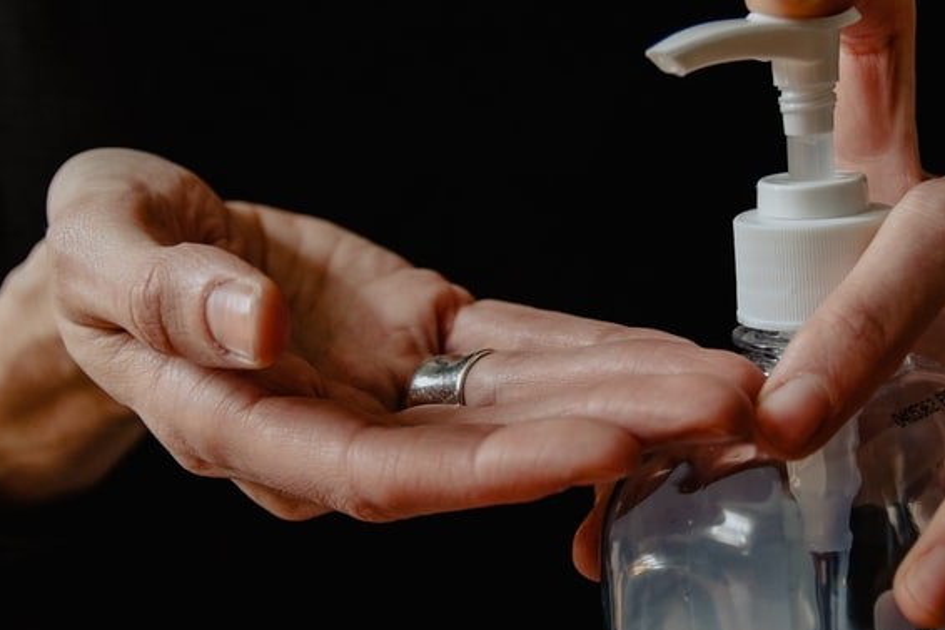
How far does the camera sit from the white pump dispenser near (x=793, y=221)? About 47.1 centimeters.
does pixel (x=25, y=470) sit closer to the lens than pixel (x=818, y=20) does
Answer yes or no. No.
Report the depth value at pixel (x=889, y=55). About 54.3 centimeters.
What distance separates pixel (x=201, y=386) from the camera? About 48.2 centimeters.
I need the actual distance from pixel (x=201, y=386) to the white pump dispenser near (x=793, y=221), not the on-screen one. About 12.1 centimeters.
